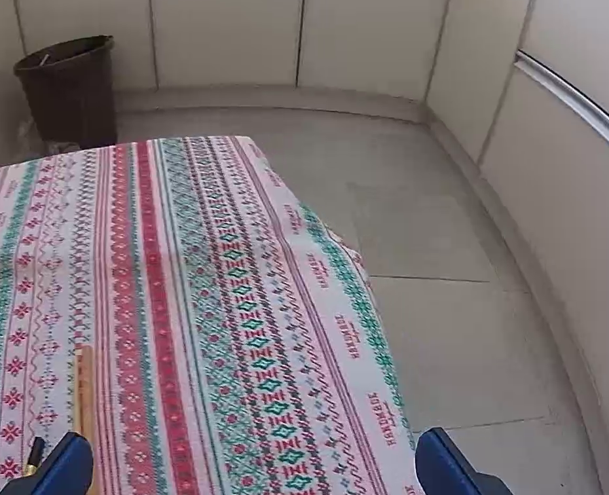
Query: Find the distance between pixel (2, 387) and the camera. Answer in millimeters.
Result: 232
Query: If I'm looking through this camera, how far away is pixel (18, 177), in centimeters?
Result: 42.2
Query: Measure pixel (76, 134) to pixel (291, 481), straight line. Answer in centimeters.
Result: 95.6
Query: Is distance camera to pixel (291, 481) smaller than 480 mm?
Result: Yes.
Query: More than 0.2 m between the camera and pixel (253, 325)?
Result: Yes.
